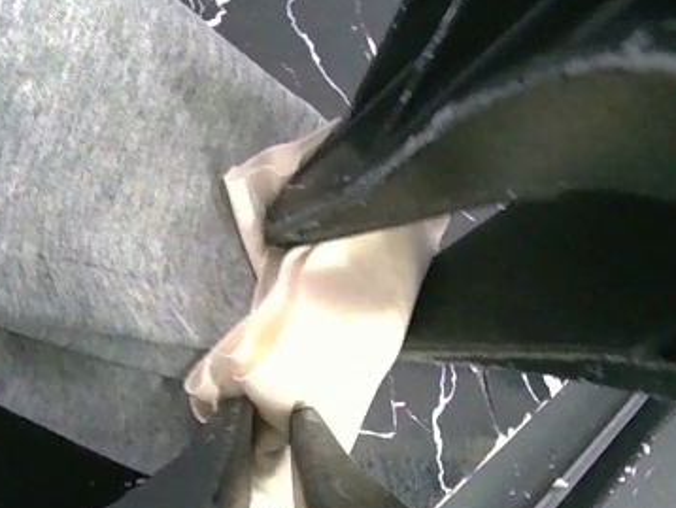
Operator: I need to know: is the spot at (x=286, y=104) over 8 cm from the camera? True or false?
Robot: True.
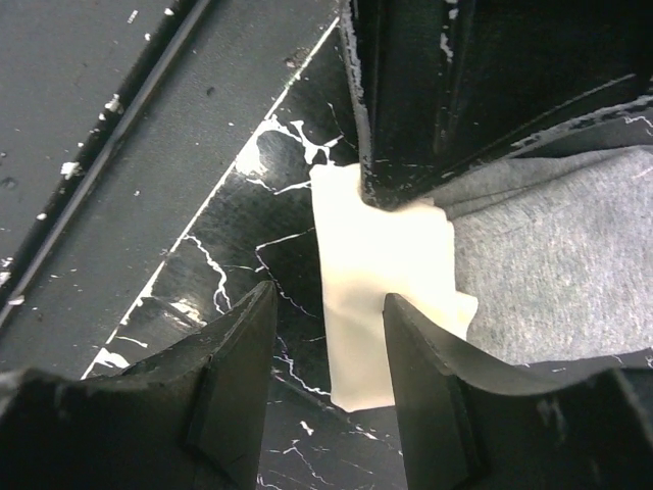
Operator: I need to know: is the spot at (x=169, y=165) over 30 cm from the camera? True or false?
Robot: False.
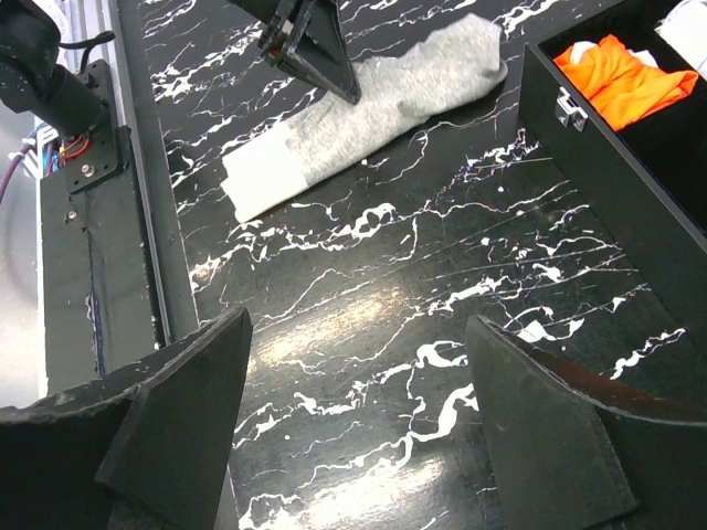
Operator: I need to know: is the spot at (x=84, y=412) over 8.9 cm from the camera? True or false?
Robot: False.
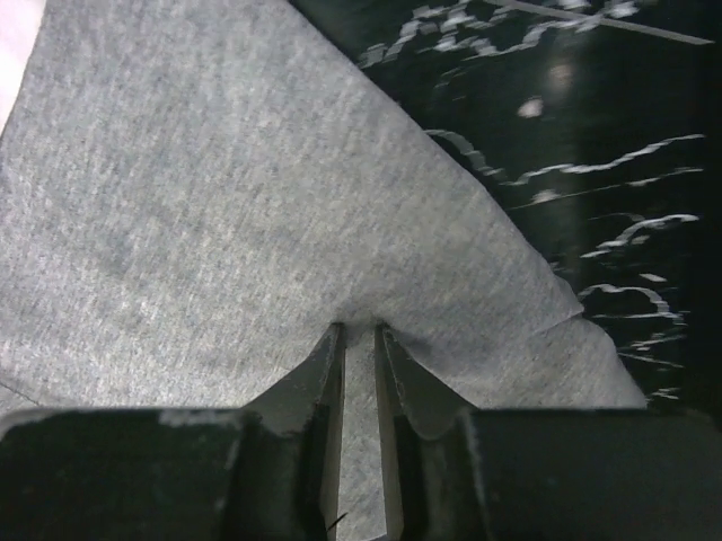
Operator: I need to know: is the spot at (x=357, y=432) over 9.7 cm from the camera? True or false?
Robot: True.
